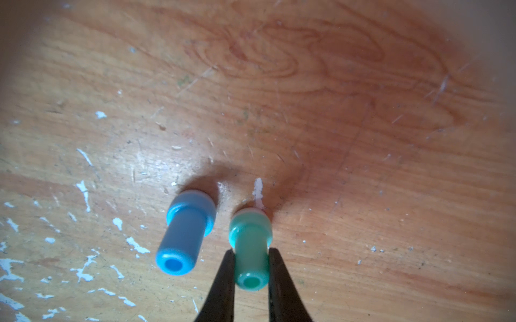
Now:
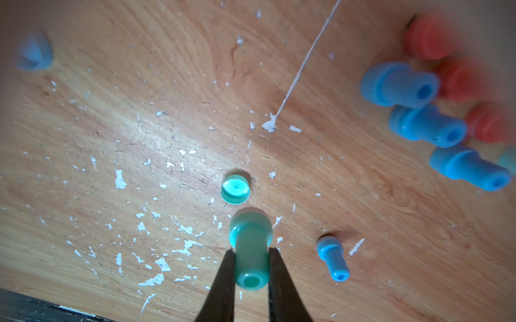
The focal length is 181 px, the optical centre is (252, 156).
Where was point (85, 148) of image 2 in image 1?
out of view
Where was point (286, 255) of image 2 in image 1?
[154, 247]
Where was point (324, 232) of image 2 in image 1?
[178, 188]
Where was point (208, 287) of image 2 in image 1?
[93, 319]
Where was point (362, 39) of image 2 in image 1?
out of view
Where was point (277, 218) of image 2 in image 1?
[79, 186]
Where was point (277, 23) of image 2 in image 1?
out of view
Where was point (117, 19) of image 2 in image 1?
out of view
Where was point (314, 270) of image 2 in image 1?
[220, 260]
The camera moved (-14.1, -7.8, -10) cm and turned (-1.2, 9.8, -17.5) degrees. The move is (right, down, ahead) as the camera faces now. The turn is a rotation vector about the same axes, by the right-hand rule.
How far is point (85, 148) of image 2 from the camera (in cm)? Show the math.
In image 1: out of view, so can't triangulate
Depth by eye ≈ 14.8 cm
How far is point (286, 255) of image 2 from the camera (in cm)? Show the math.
In image 1: (154, 247)
Lens distortion: small, but non-square pixels can throw off triangulation
Depth by eye ≈ 21.1 cm
